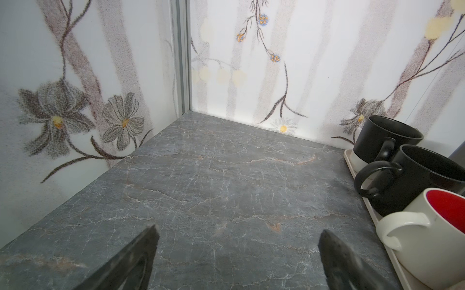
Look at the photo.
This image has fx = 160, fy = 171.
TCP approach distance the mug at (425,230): 5.7 centimeters.
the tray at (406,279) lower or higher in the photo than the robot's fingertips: Lower.
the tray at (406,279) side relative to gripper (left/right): Right.
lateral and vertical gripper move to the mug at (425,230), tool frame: Right 21.1 centimeters / down 7.5 centimeters.
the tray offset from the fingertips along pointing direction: 3.7 centimeters.
